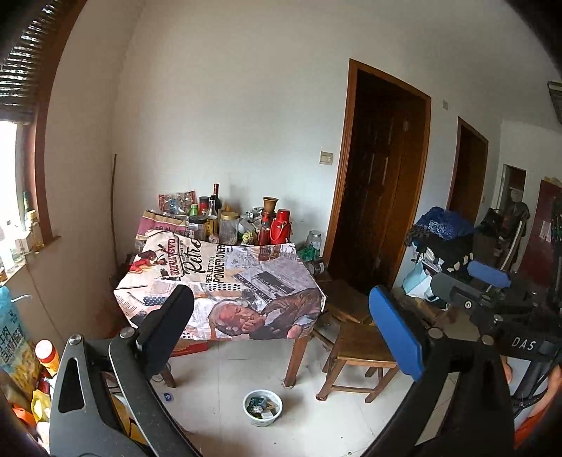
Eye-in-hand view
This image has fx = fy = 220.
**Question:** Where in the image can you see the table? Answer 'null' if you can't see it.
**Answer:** column 225, row 281

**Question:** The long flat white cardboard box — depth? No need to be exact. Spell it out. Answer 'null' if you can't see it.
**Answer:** null

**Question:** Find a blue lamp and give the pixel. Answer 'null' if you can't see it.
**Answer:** null

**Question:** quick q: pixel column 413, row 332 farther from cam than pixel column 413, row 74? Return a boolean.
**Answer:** false

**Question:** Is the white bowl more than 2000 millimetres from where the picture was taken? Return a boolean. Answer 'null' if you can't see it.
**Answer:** false

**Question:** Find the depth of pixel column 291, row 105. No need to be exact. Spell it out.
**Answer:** one thousand one hundred sixty-four millimetres

